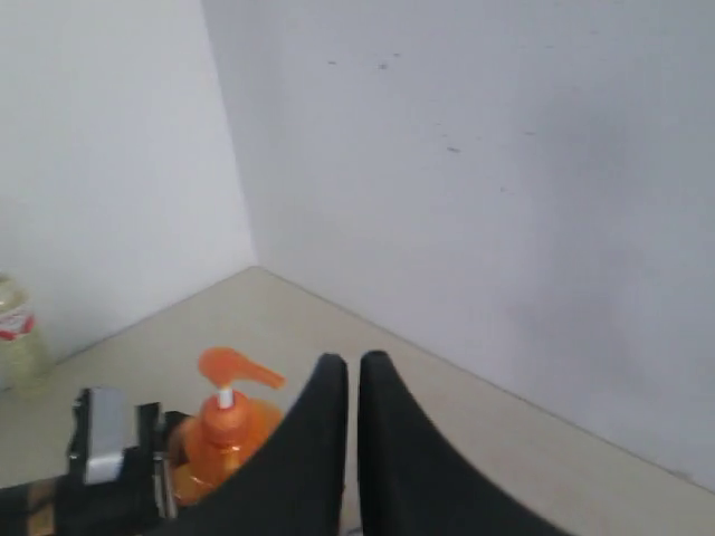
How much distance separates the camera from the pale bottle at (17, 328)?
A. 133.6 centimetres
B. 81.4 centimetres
B
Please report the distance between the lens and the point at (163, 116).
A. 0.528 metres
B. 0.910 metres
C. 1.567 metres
B
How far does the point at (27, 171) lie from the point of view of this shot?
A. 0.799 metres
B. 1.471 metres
A
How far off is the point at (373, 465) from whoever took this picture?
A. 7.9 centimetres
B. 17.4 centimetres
A
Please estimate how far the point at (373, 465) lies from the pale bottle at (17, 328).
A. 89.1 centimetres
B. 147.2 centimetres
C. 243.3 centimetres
A
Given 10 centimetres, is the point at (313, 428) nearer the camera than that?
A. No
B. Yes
B
